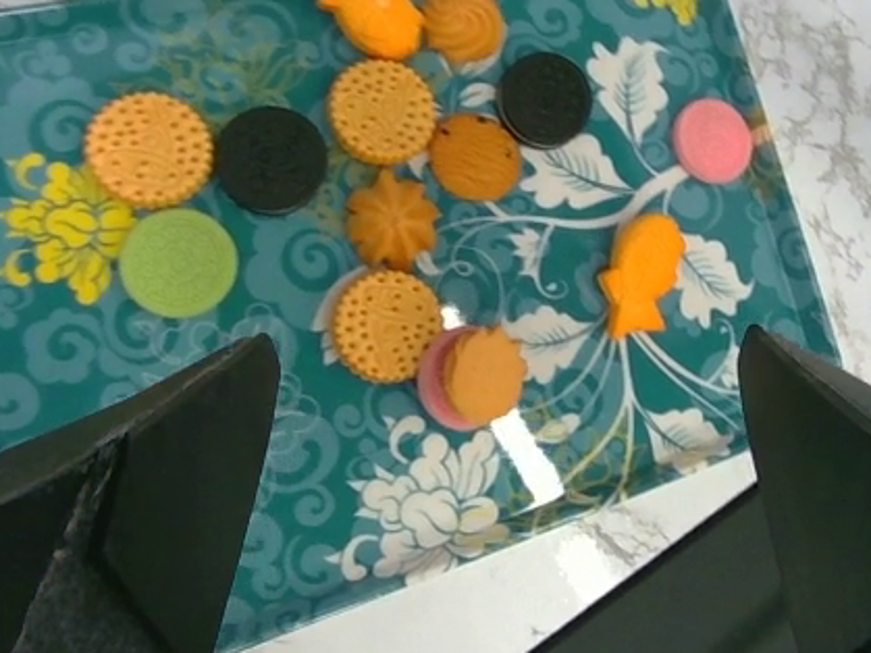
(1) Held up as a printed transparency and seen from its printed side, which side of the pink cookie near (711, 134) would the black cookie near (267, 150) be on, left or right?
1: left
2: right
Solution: 1
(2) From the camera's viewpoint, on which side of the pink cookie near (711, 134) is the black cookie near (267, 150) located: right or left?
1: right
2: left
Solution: 2
